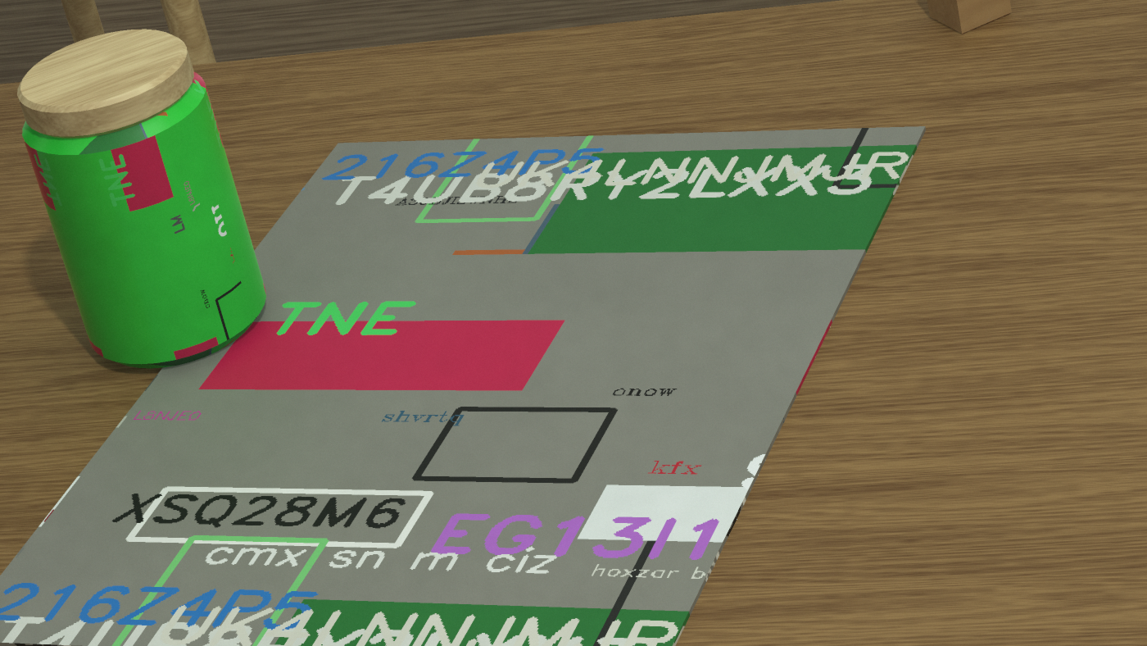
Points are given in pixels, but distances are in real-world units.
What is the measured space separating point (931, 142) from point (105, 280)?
366mm

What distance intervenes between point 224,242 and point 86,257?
59 millimetres

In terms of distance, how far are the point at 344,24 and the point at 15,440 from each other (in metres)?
1.915

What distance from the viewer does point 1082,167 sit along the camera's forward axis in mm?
1363

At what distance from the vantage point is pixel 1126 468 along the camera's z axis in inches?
45.75

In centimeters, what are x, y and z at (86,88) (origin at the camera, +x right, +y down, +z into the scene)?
(-20.1, -9.7, 132.4)

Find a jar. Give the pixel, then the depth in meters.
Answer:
(141, 198), 1.328 meters

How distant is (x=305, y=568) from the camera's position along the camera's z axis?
3.983 feet

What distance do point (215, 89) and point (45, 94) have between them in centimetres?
29.5

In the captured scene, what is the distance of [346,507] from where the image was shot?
124.6cm

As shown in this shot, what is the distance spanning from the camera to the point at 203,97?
134.2cm

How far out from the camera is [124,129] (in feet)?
4.324

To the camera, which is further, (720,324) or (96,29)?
(96,29)

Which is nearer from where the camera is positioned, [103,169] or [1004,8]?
[103,169]

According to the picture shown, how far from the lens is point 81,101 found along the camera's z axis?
51.73 inches

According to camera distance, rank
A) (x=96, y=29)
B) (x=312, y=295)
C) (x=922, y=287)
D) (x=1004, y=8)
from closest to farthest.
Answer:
(x=922, y=287) → (x=312, y=295) → (x=1004, y=8) → (x=96, y=29)

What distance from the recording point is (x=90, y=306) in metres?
1.365

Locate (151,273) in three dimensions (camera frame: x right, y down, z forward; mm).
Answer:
(-177, -21, 1344)
